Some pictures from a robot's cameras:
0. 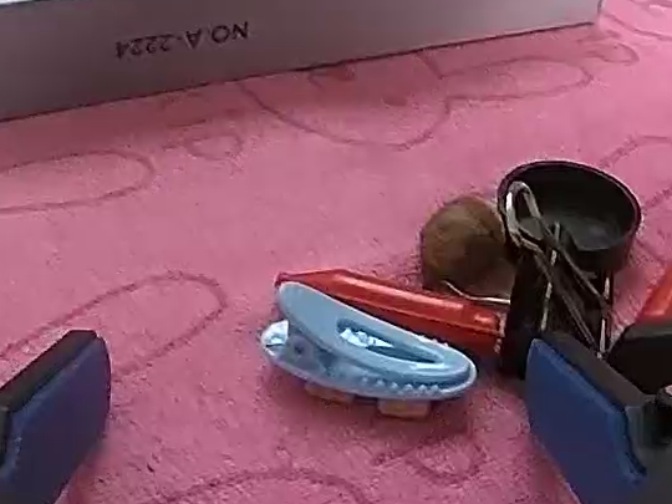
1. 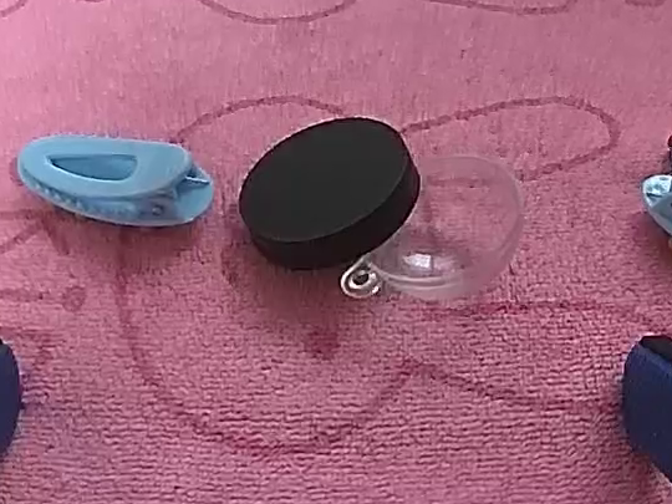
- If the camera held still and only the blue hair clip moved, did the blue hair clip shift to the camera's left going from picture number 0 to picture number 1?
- Yes
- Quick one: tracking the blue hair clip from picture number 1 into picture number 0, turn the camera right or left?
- Right
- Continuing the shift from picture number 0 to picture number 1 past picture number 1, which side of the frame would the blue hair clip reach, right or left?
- Left
